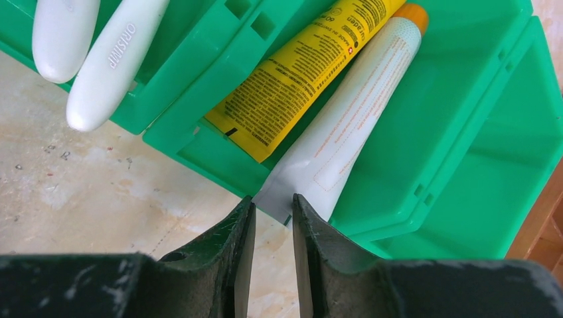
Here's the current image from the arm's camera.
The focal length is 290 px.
Input: Is the green plastic compartmented bin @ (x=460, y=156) leftwards compared to the claw? Reply YES or NO.
Output: NO
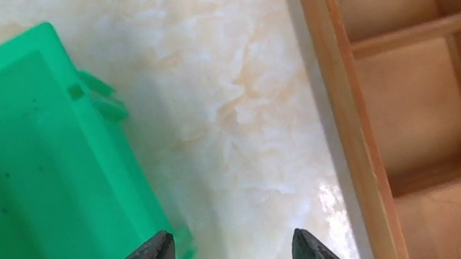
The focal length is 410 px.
Input: Is the green bin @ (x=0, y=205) leftwards compared to the claw? Reply YES or NO.
Output: YES
